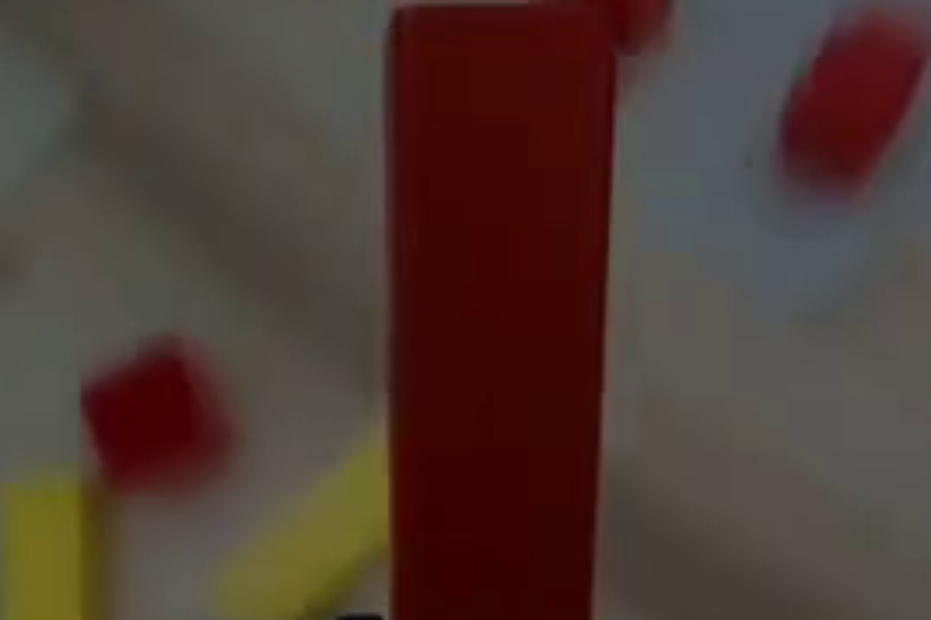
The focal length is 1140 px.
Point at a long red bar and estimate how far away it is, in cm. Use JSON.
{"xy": [505, 71], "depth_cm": 7.2}
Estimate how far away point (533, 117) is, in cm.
7.3
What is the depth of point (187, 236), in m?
0.338
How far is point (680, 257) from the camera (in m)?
0.302
